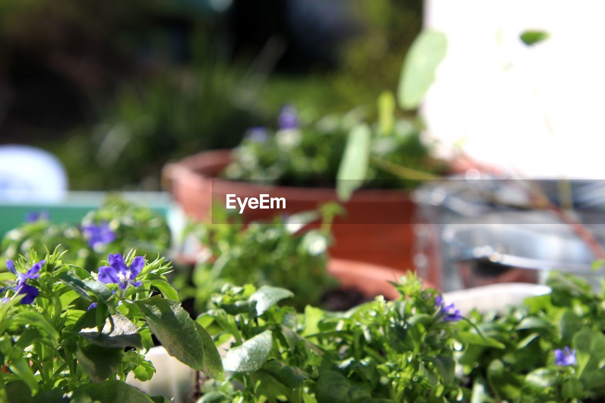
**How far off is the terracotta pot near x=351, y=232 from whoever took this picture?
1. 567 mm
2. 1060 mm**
2.

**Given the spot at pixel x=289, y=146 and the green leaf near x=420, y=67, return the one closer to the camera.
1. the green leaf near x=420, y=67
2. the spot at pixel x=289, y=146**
1.

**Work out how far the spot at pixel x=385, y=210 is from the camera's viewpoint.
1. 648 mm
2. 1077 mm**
2.

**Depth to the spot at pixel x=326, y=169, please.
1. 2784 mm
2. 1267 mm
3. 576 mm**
2.

